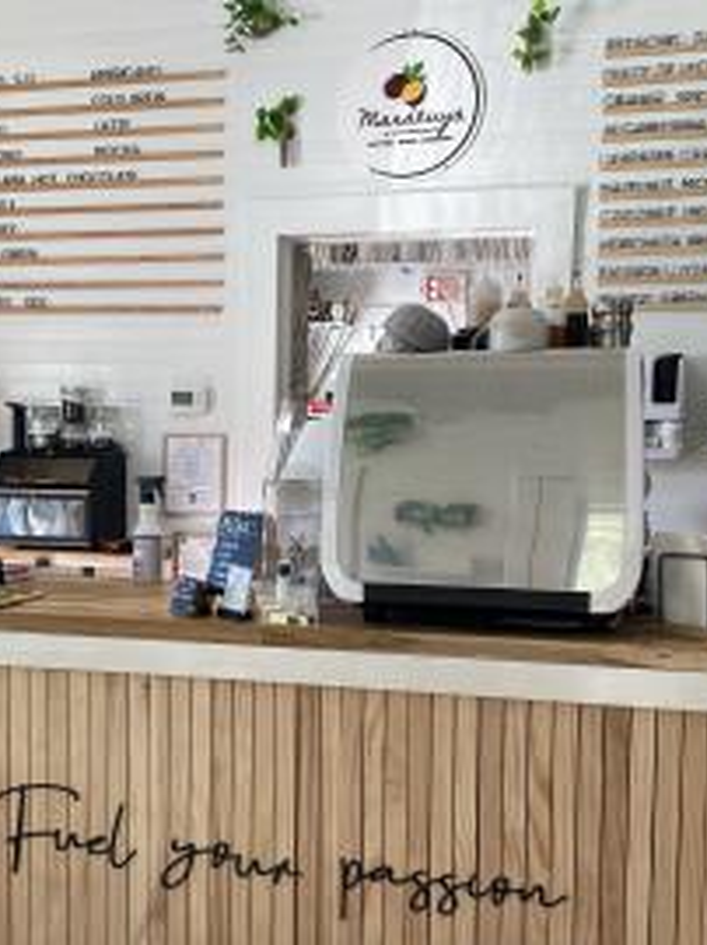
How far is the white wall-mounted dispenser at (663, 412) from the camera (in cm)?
358.2
